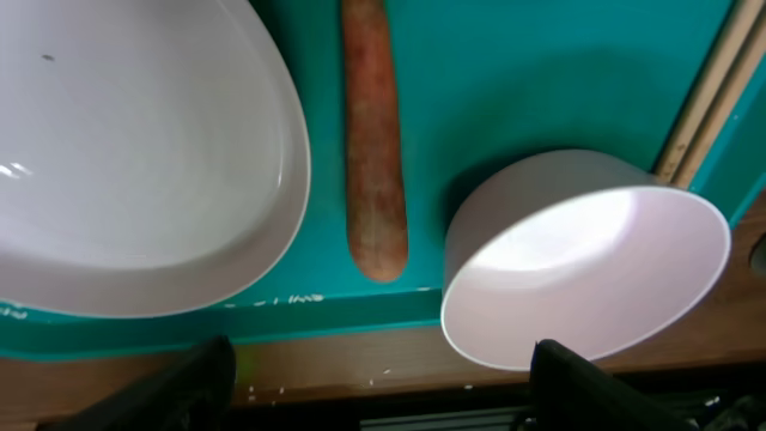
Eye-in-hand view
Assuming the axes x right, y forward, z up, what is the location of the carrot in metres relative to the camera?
(-0.003, 0.155, 0.001)
